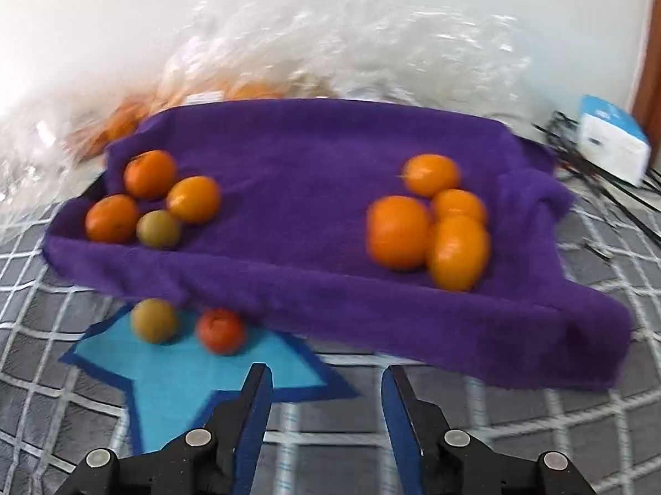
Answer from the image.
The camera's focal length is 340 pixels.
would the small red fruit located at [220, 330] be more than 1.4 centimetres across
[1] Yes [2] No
[1]
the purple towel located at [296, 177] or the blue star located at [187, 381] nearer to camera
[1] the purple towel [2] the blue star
[2]
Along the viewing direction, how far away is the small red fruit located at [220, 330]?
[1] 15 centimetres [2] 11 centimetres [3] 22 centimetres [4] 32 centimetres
[1]
